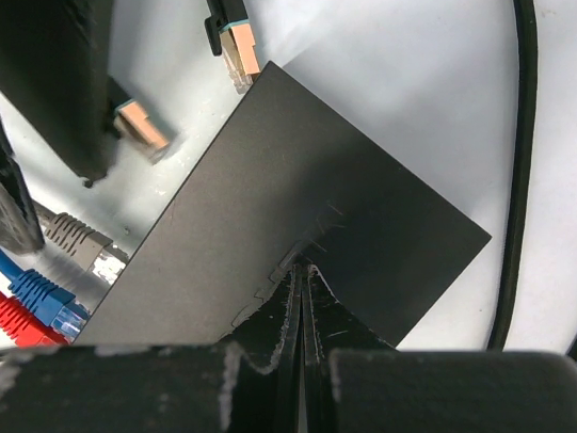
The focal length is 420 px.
Query: What's the as-the-crow-flies distance from the surface at (477, 279) to the surface at (273, 132), in cm?
Result: 11.2 centimetres.
Query: Quick one: the surface at (426, 305) or the surface at (34, 66), which is farther out from the camera?
Result: The surface at (426, 305).
Query: Tell me the distance from the viewpoint to the surface at (273, 132). Use cm.
Result: 15.6 centimetres.
Query: How far off is the surface at (421, 305) from whoever took this picture, in cm?
Result: 17.1 centimetres.
